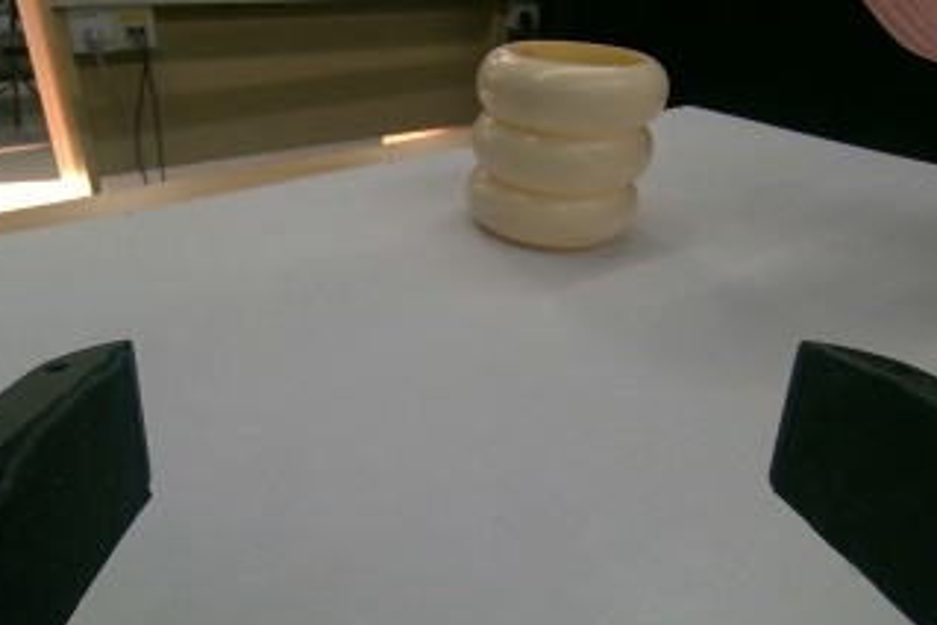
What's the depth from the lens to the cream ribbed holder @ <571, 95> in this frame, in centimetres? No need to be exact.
That's 32cm.
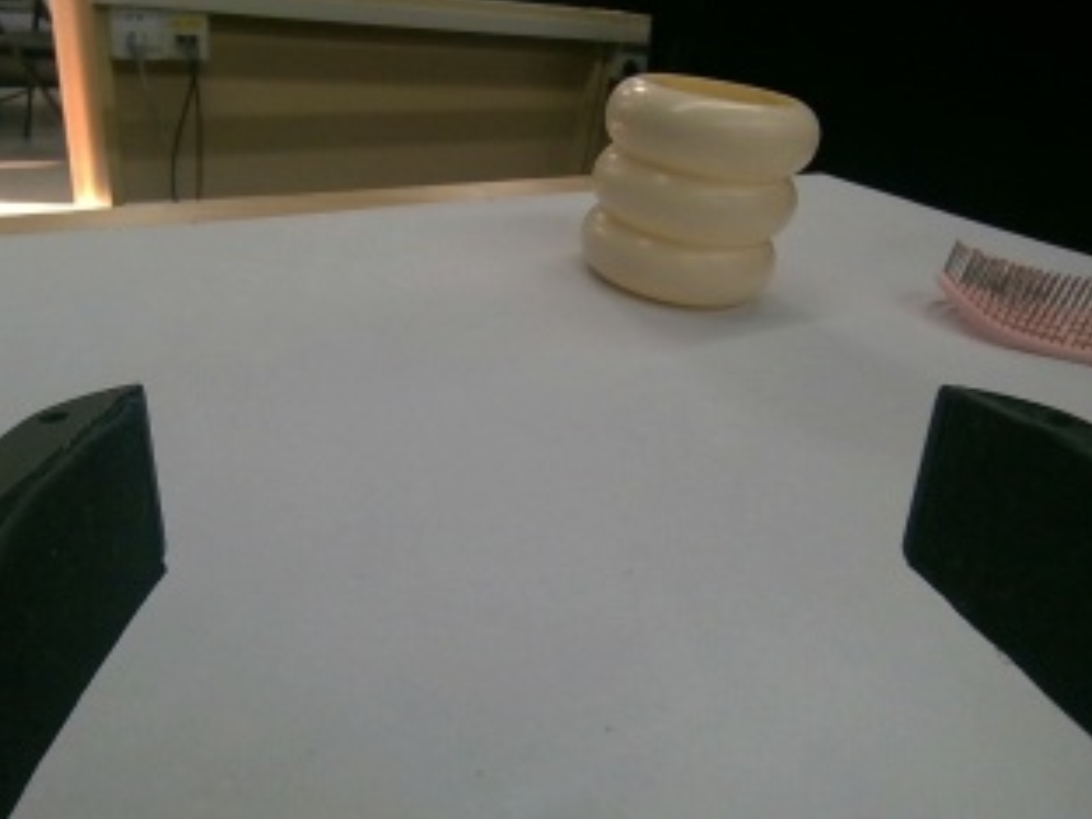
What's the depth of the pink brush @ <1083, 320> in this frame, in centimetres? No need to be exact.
That's 39cm.
